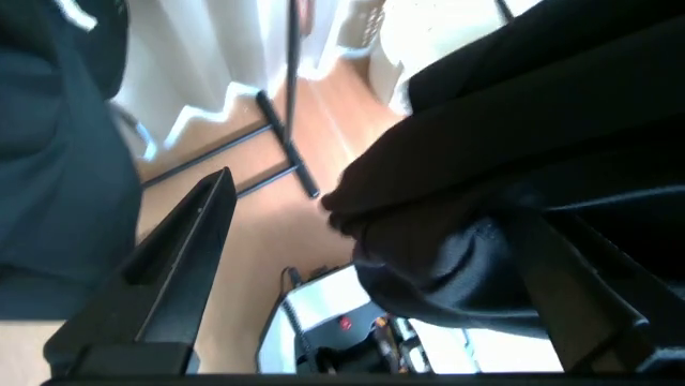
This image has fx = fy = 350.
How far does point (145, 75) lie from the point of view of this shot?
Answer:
Around 85.4 cm.
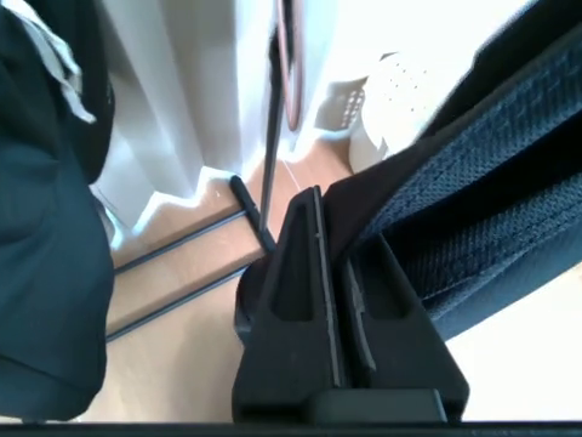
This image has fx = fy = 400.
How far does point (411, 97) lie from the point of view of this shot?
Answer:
Around 133.7 cm.
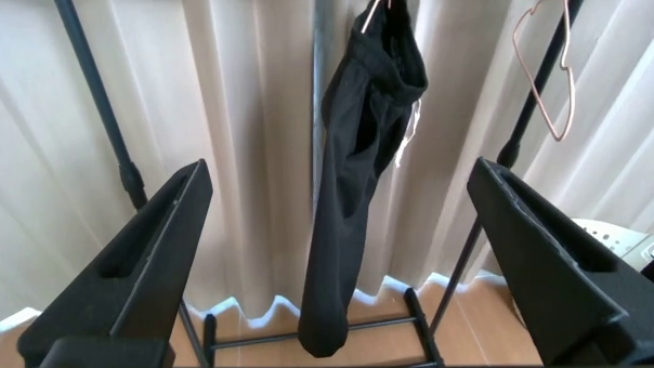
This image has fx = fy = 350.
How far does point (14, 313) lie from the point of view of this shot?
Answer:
Around 122.8 cm.
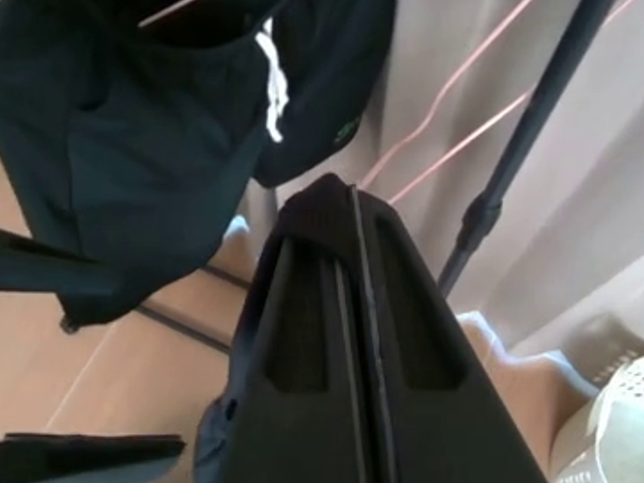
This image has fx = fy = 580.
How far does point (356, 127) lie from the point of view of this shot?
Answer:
Around 88.2 cm.
